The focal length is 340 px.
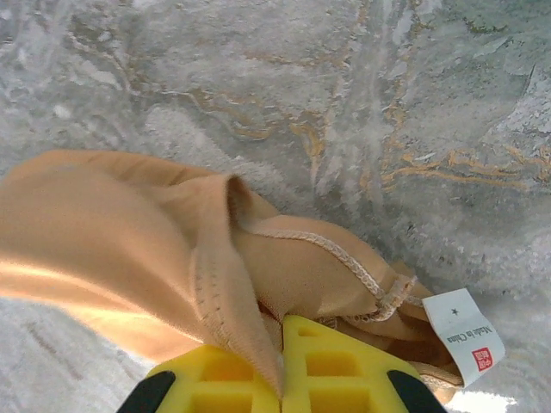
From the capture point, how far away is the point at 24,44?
0.386m

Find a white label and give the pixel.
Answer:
(462, 333)

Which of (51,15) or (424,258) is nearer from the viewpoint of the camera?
(424,258)

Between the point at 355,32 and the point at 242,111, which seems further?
the point at 242,111

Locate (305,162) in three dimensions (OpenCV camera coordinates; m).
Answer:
(0.018, -0.028, 0.211)

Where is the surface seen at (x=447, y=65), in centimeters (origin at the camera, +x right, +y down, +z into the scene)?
(8.7, -7.2, 16.9)

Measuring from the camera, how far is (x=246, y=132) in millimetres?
233

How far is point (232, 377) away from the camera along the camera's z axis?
72 millimetres

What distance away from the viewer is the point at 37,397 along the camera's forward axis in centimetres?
39.6

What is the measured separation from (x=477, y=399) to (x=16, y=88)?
53.1cm

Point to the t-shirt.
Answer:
(128, 232)

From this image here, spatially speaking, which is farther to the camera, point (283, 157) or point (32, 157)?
point (32, 157)

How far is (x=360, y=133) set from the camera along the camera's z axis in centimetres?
19.3

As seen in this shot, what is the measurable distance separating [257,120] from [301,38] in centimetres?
5.8

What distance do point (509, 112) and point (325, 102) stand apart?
9.5cm

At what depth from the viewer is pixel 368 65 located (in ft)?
0.621

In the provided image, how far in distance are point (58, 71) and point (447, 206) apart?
0.392m

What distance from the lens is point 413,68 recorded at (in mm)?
177

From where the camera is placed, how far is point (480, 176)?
0.164 meters
